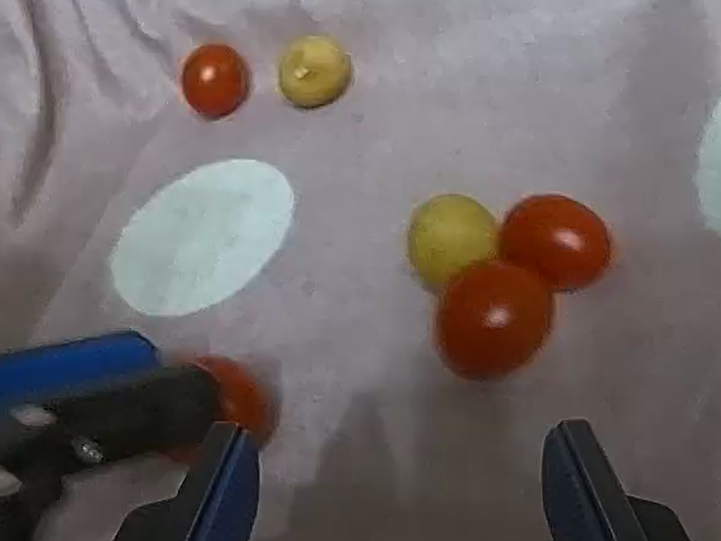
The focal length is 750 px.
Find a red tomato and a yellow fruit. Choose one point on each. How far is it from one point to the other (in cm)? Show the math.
Red tomato: pixel (494, 310), depth ≈ 17.2 cm
Yellow fruit: pixel (454, 232), depth ≈ 19.4 cm
Offset across the image ≈ 2.0 cm
Depth offset = 19.4 - 17.2 = 2.2 cm
Straight-line distance = √(offset across the image² + depth offset²) = √(2.0² + 2.2²) = 3.0 cm
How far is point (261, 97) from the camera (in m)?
0.295
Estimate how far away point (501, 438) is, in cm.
17.1
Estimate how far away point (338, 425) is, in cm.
18.6
